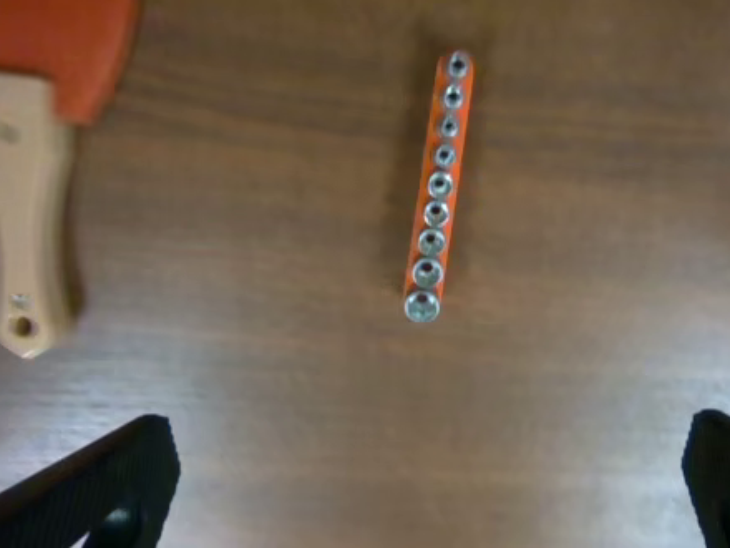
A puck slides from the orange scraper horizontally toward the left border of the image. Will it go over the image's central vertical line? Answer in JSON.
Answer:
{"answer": "no"}
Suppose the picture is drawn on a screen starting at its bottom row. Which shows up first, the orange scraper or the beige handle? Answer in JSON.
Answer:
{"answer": "the beige handle"}
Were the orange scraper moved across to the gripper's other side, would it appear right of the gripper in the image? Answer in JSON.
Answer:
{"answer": "yes"}
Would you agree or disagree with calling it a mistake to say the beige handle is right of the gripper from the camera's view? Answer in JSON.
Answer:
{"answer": "agree"}
